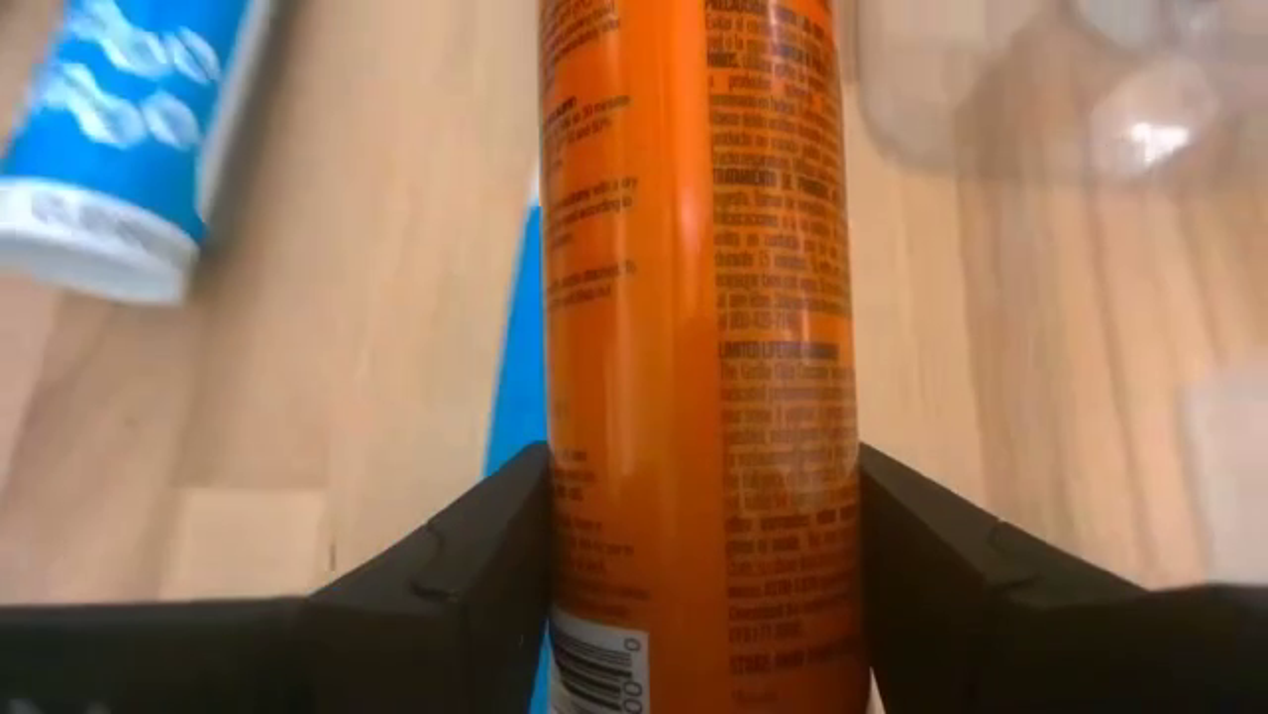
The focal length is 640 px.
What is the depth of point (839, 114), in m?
0.094
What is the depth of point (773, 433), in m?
0.078
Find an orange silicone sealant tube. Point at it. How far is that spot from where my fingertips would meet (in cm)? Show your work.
Where the fingertips would meet: pixel (691, 470), depth ≈ 10.9 cm
Orange silicone sealant tube: pixel (706, 615), depth ≈ 7.5 cm
Forward = object depth − fingertip depth = 7.5 − 10.9 = -3.4 cm
Right of the fingertips ≈ -0.1 cm
Down from the fingertips ≈ 1.1 cm
Total distance = √(forward² + right² + down²) = √((-3.4)² + (-0.1)² + 1.1²) = 3.6 cm
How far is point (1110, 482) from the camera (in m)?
0.208
